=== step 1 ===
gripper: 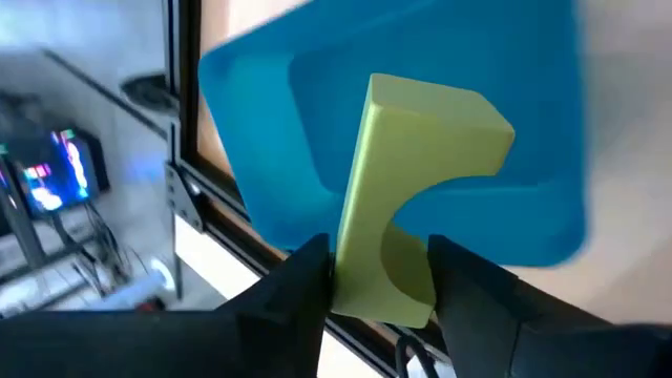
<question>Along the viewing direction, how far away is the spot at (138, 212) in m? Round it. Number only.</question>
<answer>2.7</answer>
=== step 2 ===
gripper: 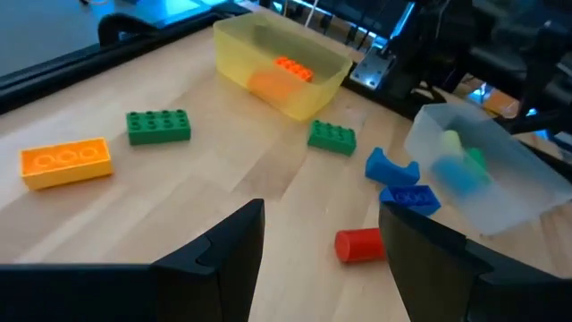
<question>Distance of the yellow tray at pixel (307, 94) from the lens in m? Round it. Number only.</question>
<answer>0.4</answer>
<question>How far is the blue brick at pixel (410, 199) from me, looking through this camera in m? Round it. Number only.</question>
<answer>0.3</answer>
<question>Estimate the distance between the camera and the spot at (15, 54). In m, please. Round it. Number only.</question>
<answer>1.6</answer>
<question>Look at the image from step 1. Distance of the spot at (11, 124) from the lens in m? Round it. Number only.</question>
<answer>2.5</answer>
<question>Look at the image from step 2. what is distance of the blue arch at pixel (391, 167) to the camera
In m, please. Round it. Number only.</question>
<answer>0.4</answer>
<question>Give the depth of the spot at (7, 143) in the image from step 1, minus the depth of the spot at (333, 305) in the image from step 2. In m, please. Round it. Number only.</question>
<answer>2.0</answer>
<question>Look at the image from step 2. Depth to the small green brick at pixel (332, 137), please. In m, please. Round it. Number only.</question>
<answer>0.4</answer>
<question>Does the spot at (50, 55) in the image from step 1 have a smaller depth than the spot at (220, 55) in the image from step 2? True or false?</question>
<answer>false</answer>
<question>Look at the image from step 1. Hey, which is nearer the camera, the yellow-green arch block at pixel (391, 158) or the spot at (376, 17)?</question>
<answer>yellow-green arch block at pixel (391, 158)</answer>
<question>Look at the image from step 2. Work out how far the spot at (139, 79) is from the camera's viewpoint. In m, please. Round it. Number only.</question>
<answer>0.4</answer>
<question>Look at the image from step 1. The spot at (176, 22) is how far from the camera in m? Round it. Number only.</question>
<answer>0.3</answer>
